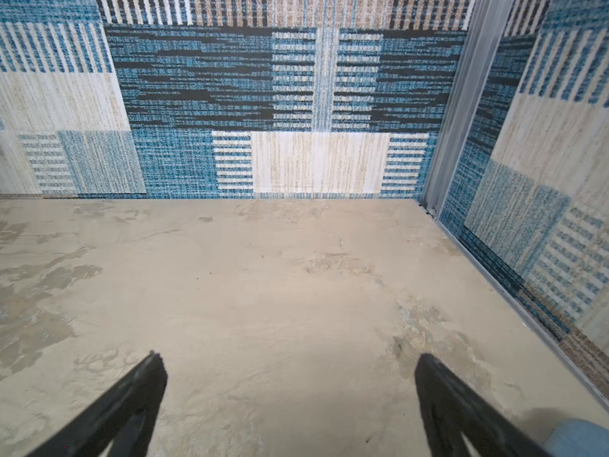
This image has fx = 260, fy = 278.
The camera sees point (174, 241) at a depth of 35.8 cm.
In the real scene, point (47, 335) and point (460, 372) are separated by 37.8 cm, point to point.
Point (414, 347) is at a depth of 24.8 cm.
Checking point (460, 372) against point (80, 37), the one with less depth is point (460, 372).
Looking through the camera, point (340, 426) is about 19.1 cm away.
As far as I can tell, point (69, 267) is 30.3 cm from the camera.
